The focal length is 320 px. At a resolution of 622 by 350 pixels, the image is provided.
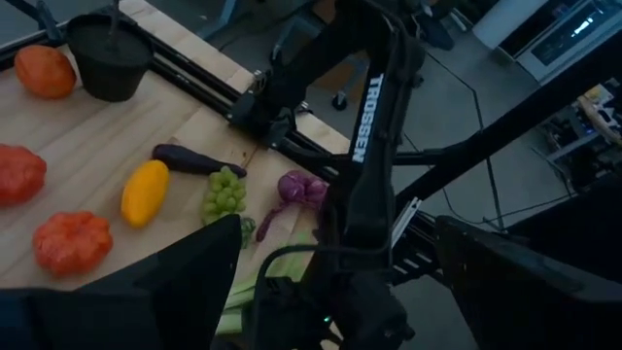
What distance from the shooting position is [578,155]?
4036mm

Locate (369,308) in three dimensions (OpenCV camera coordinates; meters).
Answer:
(0.053, 0.122, 0.293)

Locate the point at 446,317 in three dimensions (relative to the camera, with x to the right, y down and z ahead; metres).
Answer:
(0.801, 0.837, 1.874)

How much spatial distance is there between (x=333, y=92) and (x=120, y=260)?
229.6 cm

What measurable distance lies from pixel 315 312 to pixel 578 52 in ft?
20.999

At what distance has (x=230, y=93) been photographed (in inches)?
27.70

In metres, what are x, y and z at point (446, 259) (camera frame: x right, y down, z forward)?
(0.042, 0.026, 0.100)

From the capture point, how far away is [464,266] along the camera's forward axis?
90 mm

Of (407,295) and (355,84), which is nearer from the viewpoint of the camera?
(407,295)

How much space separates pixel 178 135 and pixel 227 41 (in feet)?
6.319

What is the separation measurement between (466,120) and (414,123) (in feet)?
3.758

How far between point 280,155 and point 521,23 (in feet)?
19.231

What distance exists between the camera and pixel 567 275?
0.065 m

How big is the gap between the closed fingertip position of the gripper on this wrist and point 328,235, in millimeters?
225

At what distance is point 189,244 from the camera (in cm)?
8.0

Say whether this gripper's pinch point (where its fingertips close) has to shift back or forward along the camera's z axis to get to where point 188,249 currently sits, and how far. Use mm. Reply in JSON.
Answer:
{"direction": "back", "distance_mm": 32}

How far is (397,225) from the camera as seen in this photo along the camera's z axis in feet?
2.232

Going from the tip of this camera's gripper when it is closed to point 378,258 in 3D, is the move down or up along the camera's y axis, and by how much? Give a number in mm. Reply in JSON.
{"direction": "down", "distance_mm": 66}

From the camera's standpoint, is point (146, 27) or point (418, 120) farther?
point (418, 120)

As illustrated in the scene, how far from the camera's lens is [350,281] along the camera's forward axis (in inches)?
12.54

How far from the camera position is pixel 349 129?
2.380 m

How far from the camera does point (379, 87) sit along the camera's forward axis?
0.333 metres

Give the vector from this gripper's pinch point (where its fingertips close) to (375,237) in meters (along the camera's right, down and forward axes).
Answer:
(0.056, 0.044, 0.223)

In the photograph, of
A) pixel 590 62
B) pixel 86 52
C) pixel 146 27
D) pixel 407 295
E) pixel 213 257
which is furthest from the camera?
pixel 407 295

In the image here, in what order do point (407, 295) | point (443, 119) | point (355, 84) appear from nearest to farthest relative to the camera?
point (407, 295) < point (355, 84) < point (443, 119)

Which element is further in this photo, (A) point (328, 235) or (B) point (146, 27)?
(B) point (146, 27)

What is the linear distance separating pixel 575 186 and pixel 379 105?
481.3 centimetres
